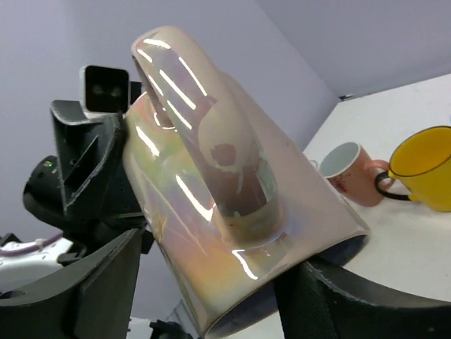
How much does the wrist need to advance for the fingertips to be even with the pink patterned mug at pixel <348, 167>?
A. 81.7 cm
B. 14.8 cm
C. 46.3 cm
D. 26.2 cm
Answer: D. 26.2 cm
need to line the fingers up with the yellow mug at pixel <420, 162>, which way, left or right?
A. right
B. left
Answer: A. right
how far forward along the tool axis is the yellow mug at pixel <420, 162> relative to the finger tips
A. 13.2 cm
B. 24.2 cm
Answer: B. 24.2 cm
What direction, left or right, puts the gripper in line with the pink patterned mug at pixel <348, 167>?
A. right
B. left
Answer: A. right
